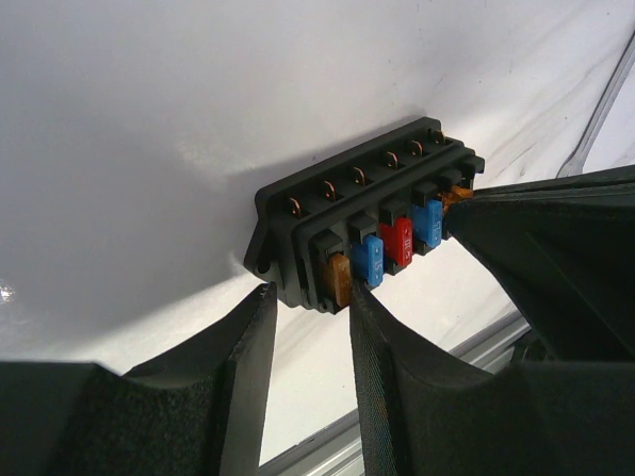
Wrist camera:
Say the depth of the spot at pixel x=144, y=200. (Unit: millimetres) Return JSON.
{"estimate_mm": 127}

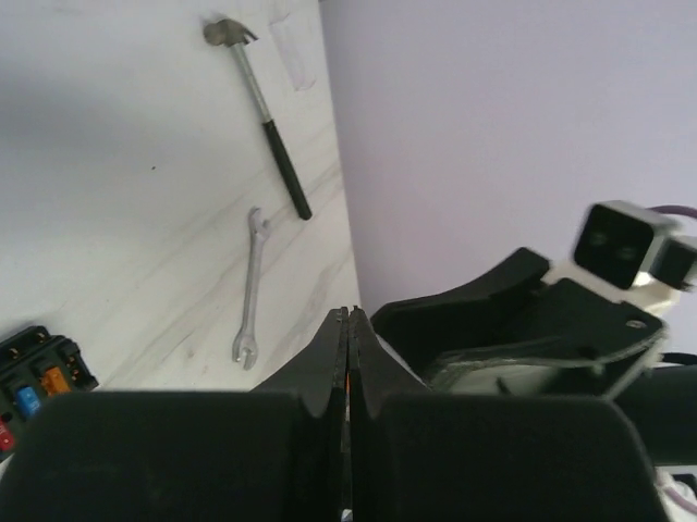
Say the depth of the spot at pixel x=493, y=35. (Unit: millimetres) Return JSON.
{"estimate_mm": 658}

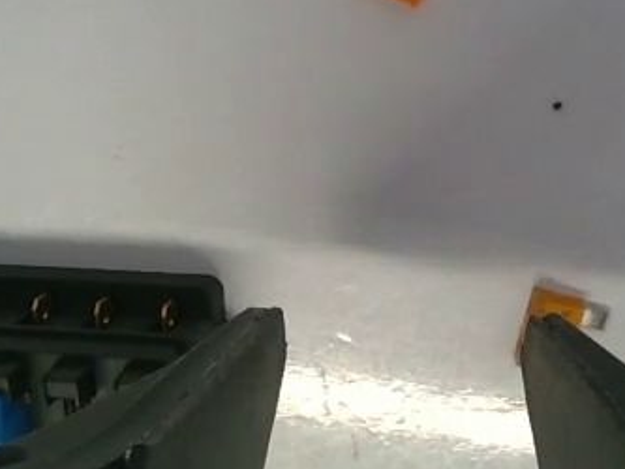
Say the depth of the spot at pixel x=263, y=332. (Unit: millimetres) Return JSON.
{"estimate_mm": 134}

